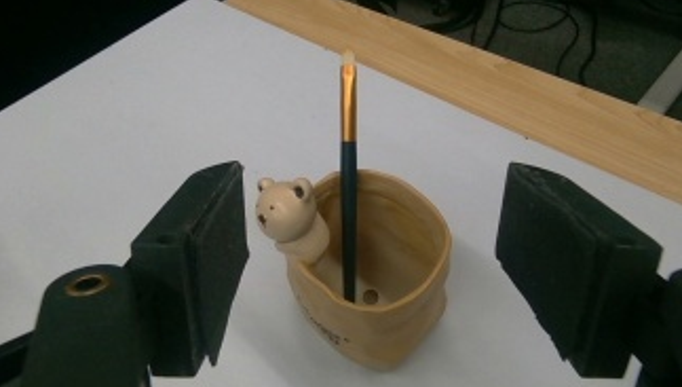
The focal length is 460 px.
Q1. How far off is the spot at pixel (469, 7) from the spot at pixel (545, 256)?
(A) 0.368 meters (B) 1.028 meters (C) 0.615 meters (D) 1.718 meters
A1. (D)

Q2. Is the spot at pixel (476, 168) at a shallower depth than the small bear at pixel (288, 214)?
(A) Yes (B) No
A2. (B)

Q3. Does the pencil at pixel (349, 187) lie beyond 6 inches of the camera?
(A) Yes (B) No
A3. (A)

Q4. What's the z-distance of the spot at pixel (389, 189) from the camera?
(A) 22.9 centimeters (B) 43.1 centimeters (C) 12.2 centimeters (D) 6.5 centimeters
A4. (A)

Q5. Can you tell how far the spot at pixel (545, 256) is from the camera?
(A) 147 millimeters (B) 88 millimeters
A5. (B)

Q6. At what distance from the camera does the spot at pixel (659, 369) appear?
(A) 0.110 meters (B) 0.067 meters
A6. (B)

